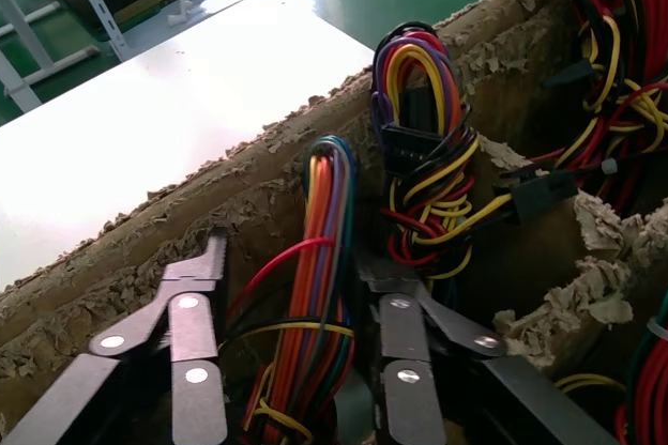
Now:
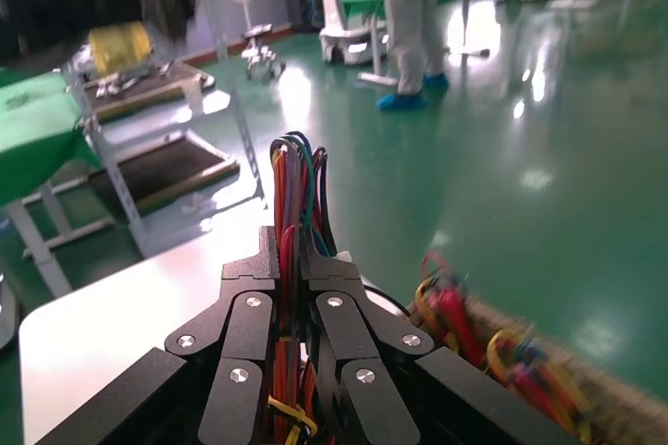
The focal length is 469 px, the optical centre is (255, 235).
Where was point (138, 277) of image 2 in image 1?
[113, 84]
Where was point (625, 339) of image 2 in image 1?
out of view
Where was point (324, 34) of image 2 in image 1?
out of view
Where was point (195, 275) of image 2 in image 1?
[180, 75]
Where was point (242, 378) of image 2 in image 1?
on the gripper
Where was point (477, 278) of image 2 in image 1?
hidden
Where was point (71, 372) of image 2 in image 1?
[41, 193]
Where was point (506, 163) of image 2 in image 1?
out of view
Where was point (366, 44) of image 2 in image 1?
out of view
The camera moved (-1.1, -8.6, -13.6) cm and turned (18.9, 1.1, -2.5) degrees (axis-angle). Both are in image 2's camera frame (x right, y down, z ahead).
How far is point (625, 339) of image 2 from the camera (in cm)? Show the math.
Match in image 1: out of view, so can't triangulate
Depth ≈ 134.1 cm
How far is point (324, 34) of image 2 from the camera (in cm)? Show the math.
Match in image 1: out of view, so can't triangulate
Depth ≈ 428.3 cm
